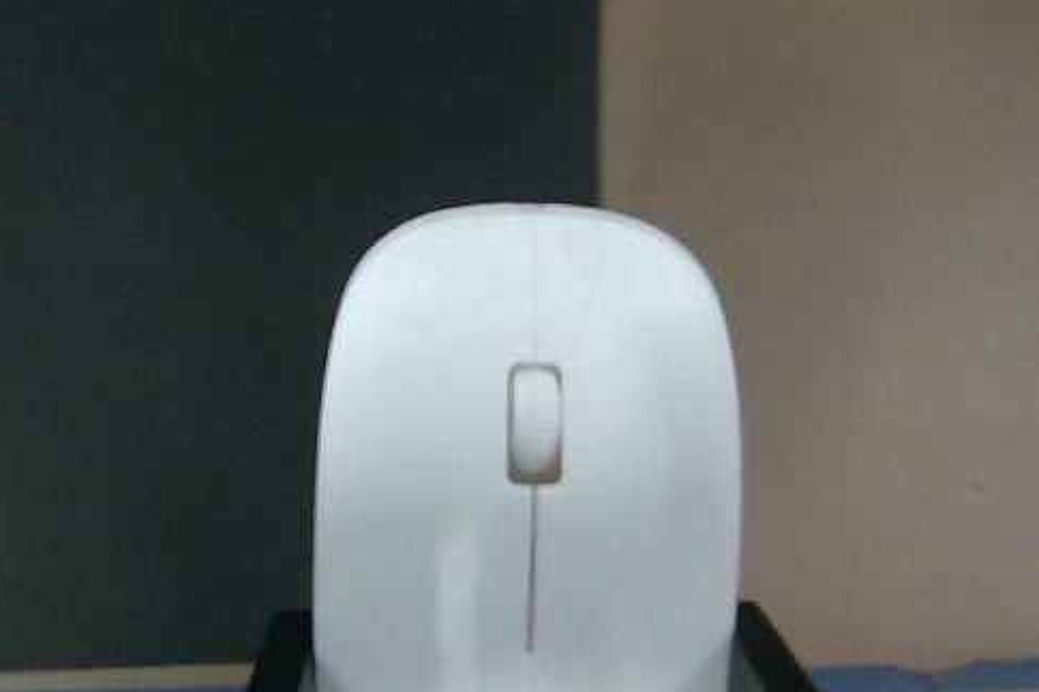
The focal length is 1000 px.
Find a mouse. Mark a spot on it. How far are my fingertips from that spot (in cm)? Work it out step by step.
Where the fingertips would meet: at (512, 656), depth: about 16.0 cm
Mouse: at (528, 570), depth: about 13.7 cm
Ahead = object depth - fingertip depth = 13.7 - 16.0 = -2.3 cm
Right of the fingertips: about 0.0 cm
Down from the fingertips: about -2.0 cm
Total distance = sqrt(ahead^2 + right^2 + down^2) = sqrt((-2.3)^2 + 0.0^2 + (-2.0)^2) = 3.0 cm
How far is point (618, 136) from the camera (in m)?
0.230
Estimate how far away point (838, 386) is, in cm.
24.6
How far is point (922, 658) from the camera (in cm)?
26.4
